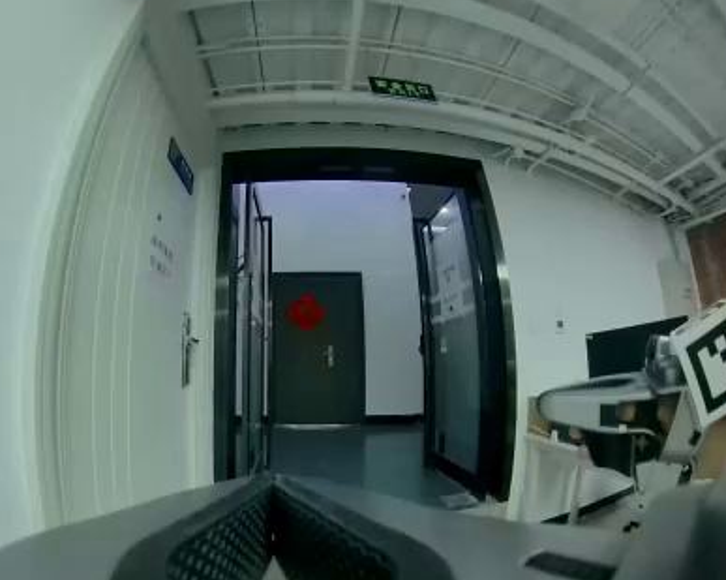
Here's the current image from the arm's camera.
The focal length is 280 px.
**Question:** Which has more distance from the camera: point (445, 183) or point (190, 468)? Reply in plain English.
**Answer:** Point (445, 183), I'd say.

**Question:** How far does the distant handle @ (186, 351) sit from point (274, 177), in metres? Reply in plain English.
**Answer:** About 1.49 m apart.

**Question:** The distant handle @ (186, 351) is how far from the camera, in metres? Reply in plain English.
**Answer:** Its depth is about 1.02 m.

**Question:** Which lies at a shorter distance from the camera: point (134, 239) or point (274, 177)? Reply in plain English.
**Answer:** Point (134, 239) is nearer the lens.

